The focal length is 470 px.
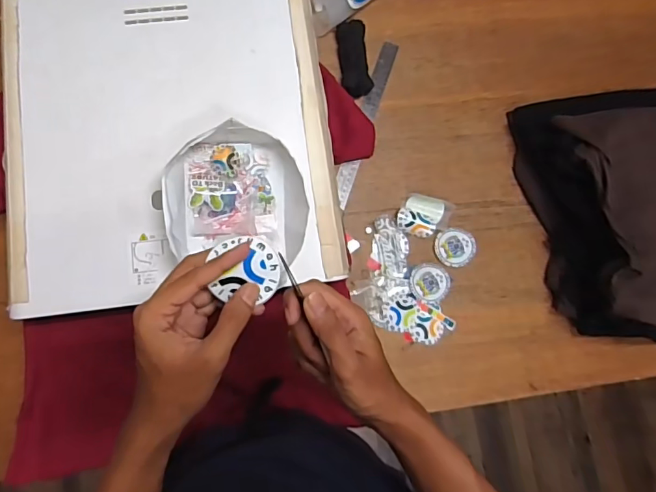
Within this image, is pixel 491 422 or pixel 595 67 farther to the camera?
pixel 491 422

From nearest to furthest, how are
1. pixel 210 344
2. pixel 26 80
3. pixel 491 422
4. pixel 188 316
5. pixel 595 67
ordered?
pixel 210 344 < pixel 188 316 < pixel 26 80 < pixel 595 67 < pixel 491 422

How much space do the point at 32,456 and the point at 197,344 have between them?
45.0cm

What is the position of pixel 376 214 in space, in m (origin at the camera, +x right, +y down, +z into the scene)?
(0.070, -0.053, 0.770)

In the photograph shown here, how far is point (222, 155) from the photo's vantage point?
21.63 inches

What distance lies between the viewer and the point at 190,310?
38.4 centimetres

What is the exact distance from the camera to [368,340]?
40.2 cm

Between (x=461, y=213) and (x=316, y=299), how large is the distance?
481 millimetres

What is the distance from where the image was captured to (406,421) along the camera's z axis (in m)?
0.409

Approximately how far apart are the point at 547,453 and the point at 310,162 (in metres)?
1.427

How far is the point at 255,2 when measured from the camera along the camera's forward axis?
1.925 ft

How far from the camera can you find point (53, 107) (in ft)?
1.726

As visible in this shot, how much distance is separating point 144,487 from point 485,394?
22.09 inches

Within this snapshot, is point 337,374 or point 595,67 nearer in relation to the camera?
point 337,374

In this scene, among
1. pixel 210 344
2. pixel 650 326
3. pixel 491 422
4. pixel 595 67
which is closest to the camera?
pixel 210 344

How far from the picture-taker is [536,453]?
161.0cm

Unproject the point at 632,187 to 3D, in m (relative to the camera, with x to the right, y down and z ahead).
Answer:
(0.402, -0.083, 0.705)

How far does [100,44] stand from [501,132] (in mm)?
641

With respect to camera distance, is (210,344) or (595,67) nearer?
(210,344)

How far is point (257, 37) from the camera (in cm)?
58.2

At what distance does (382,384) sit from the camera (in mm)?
399

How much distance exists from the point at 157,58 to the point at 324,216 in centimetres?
29.5

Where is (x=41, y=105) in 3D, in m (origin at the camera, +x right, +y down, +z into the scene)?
(-0.355, -0.173, 0.524)
